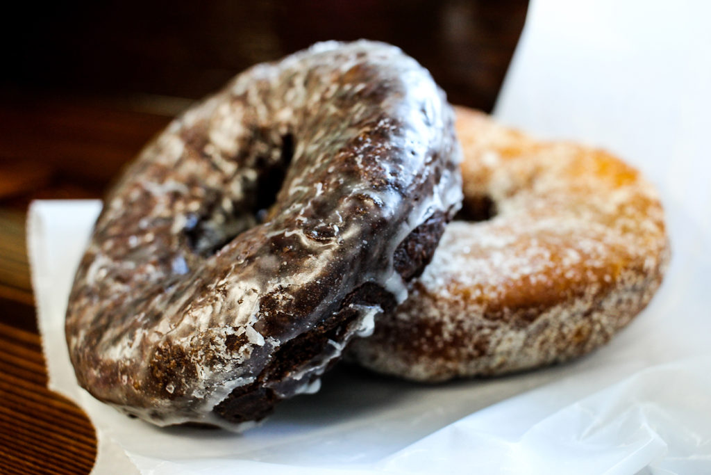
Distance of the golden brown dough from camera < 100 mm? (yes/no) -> no
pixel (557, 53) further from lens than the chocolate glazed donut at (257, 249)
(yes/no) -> yes
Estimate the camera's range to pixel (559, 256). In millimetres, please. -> 194
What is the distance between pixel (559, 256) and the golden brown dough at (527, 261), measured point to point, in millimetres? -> 7
